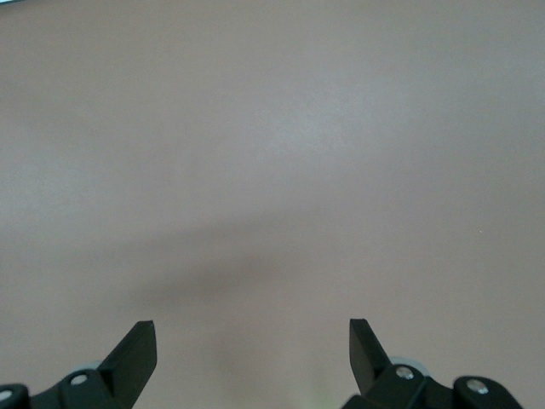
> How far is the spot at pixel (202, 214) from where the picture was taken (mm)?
651 mm
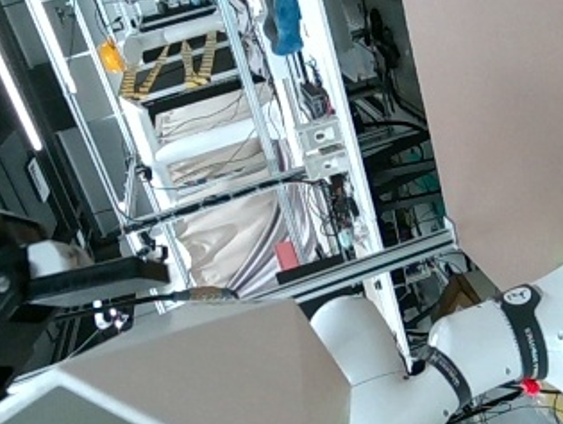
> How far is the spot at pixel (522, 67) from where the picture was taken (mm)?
975 mm
